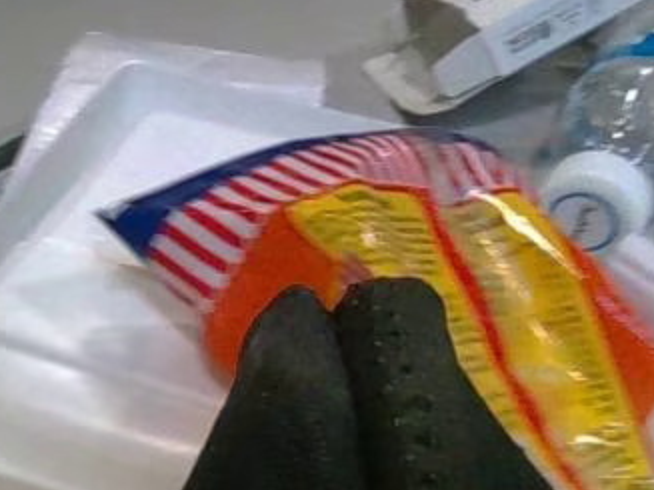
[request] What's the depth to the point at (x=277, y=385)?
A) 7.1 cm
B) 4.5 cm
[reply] A)
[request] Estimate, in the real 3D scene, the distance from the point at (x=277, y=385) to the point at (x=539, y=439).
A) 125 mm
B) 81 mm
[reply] B)
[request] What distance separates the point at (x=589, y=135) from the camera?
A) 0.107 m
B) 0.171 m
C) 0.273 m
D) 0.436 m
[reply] C)
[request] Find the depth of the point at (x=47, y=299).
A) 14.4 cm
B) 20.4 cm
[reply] A)
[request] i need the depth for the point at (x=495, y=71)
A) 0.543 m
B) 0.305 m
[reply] B)
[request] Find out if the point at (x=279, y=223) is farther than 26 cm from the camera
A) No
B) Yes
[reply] A)
